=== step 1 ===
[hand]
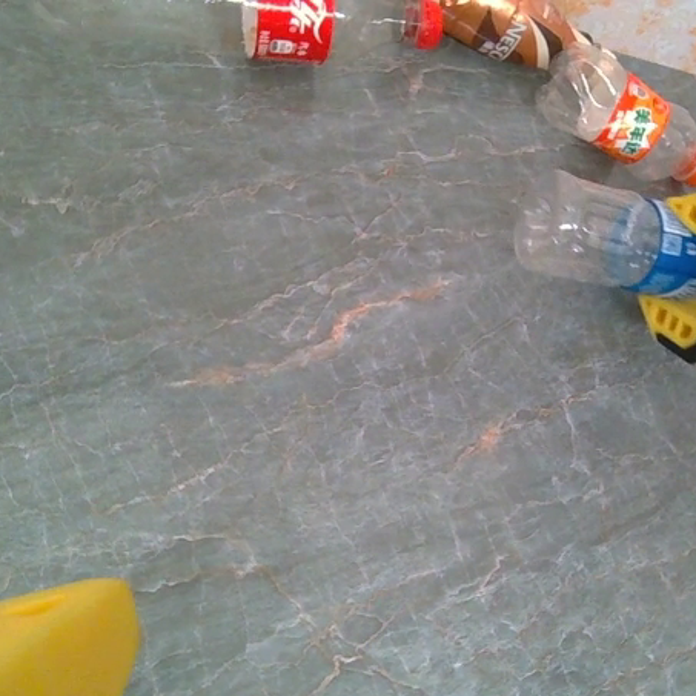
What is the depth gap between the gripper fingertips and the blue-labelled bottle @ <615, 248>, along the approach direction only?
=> roughly 292mm
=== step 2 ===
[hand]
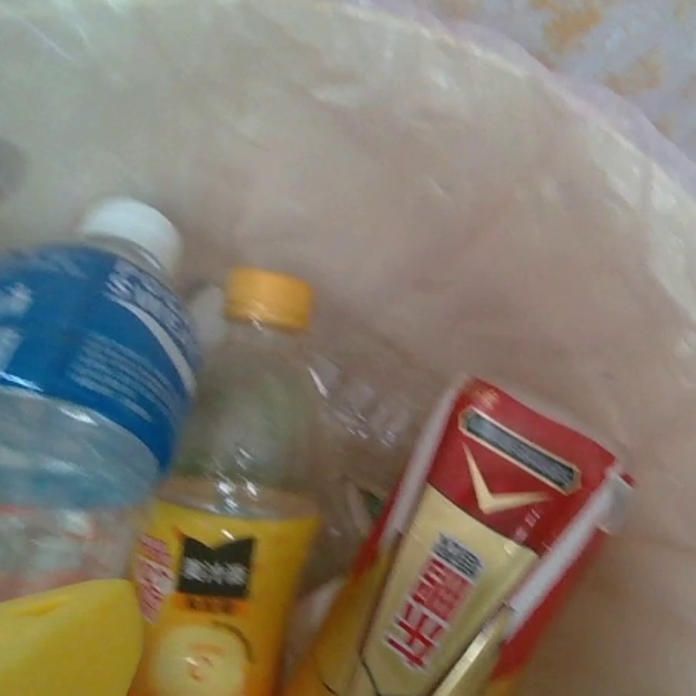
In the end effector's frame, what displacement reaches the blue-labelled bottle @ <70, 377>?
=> 80mm left, 13mm up, 48mm forward
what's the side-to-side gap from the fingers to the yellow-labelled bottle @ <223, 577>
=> 64mm left
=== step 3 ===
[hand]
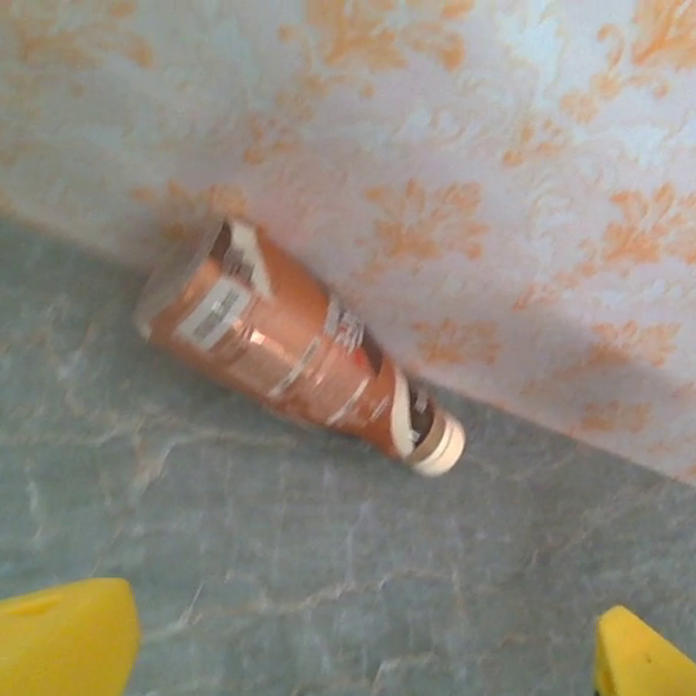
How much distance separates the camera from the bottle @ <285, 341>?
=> roughly 232mm
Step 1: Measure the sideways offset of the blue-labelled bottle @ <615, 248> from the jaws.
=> 110mm right
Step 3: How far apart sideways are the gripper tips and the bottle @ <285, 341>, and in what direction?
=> 56mm left
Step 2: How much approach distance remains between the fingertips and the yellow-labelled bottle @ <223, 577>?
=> roughly 69mm
